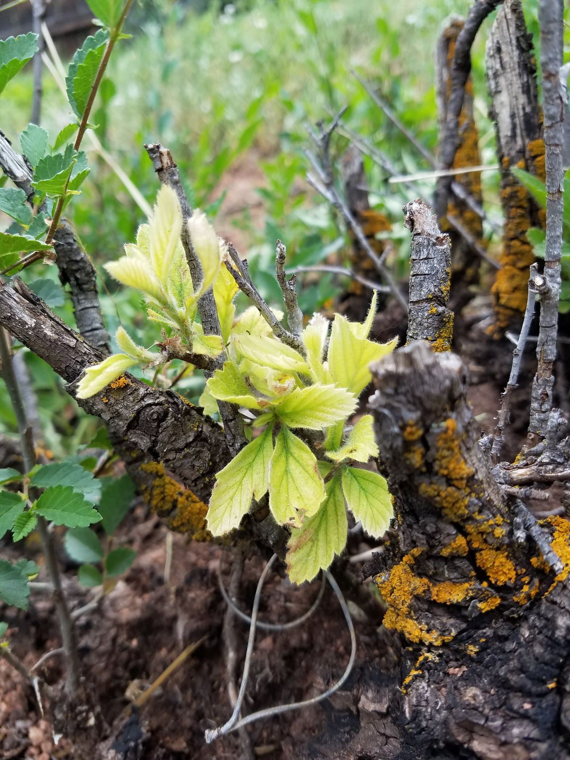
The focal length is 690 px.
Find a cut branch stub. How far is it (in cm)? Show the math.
Pixel: (428, 279)
Opposite edges: (420, 200), (434, 350)
Size in pixels = sqrt((434 - 420)^2 + (350 - 200)^2) = 151 px
True size ≈ 5.9 cm
Depth = focal length * true size / size in pixels = 690 * 5.9 / 151 = 27.0 cm
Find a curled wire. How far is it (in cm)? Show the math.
Pixel: (247, 664)
Opposite edges: (209, 742), (338, 587)
Size in pixels = sqrt((338 - 209)^2 + (742 - 587)^2) = 202 px
True size ≈ 8.0 cm
Depth = focal length * true size / size in pixels = 690 * 8.0 / 202 = 27.3 cm
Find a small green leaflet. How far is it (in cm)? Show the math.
Pixel: (240, 484)
Opposite edges: (212, 533), (271, 428)
Size in pixels = sqrt((271 - 212)^2 + (533 - 428)^2) = 120 px
True size ≈ 4.2 cm
Depth = focal length * true size / size in pixels = 690 * 4.2 / 120 = 24.1 cm
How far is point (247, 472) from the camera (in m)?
0.245
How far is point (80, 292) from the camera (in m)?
0.303
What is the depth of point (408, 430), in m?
0.211
